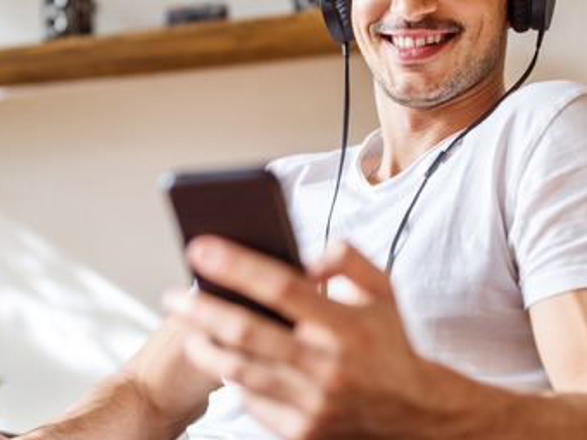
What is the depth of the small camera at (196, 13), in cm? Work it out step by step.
Opposite edges: (165, 16), (229, 10)
Actual size ≈ 13.7 cm
Size in pixels = √((229 - 165)² + (16 - 10)²) = 64 px
Focal length ≈ 1050 px
Distance from the camera = focal length × actual size / size in pixels = 1050 × 13.7 / 64 = 224.8 cm
